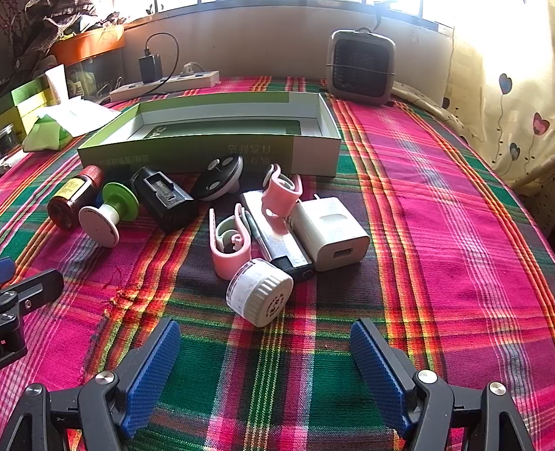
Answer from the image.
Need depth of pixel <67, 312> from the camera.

11.7 centimeters

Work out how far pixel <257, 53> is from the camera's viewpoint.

58.7 centimeters

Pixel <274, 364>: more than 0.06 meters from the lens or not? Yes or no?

yes

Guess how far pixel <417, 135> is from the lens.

33.2 centimeters

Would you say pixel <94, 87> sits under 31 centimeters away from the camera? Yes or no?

no

